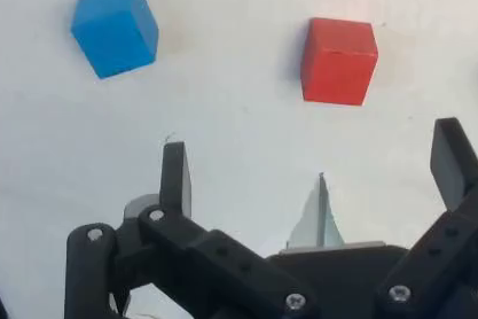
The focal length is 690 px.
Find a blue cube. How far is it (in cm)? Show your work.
Position in the image: (114, 24)
Endpoints: (79, 44), (151, 15)
Size in the image = sqrt((151 - 79)^2 + (44 - 15)^2) = 78 px
True size ≈ 6.4 cm
Distance = focal length * true size / size in the image = 690 * 6.4 / 78 = 56.6 cm
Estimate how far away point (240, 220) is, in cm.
74.6
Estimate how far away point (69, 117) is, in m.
0.649
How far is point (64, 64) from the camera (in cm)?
60.8
